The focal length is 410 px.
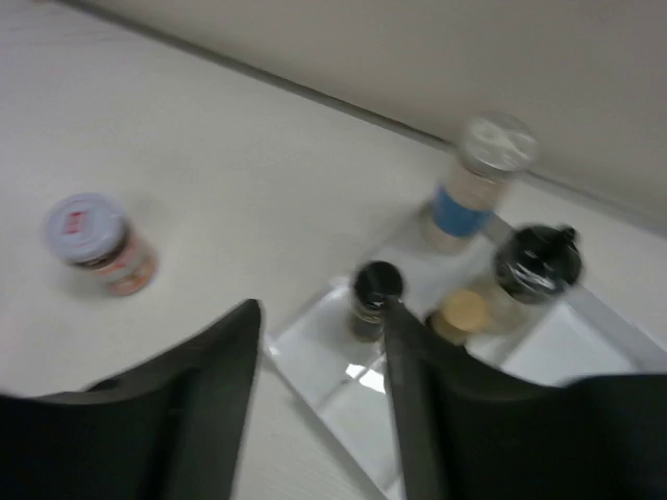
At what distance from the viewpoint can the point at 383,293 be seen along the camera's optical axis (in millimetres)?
299

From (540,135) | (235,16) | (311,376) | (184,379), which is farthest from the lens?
(235,16)

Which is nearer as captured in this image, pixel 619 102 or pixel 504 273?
pixel 504 273

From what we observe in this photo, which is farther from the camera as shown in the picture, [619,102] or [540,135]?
[540,135]

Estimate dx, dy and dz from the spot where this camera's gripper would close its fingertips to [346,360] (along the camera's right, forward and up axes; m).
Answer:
(0.015, 0.232, -0.081)

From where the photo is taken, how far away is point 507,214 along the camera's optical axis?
45.8 cm

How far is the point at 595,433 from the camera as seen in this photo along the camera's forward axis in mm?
31

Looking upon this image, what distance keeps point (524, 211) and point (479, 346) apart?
0.170 metres

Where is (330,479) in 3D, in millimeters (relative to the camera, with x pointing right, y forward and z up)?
(-4, 341, -189)

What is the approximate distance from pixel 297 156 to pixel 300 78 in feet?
0.419

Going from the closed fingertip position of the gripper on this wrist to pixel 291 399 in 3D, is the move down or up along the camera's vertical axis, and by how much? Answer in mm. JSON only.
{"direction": "down", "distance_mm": 112}

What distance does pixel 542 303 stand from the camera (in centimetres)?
31.3

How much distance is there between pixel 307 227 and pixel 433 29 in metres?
0.235

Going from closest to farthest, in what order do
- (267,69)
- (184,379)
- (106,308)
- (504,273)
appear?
1. (184,379)
2. (504,273)
3. (106,308)
4. (267,69)

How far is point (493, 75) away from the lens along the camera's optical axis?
418 millimetres

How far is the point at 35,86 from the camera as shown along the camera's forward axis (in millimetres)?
529

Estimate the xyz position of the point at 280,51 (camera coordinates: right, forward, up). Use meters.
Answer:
(-0.069, 0.516, 0.254)

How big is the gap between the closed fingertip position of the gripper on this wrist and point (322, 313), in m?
0.255

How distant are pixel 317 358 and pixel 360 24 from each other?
0.349m

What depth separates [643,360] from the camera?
1.237 ft

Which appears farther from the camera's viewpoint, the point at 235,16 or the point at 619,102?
the point at 235,16

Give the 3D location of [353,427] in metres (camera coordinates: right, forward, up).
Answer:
(0.016, 0.356, -0.152)

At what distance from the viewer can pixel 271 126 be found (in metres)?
0.505

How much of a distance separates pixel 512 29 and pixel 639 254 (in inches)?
10.76

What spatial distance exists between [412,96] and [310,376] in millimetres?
337

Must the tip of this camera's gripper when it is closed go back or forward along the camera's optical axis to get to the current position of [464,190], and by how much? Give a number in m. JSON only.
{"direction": "forward", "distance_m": 0.187}

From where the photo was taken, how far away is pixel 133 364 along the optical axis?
1.243 ft
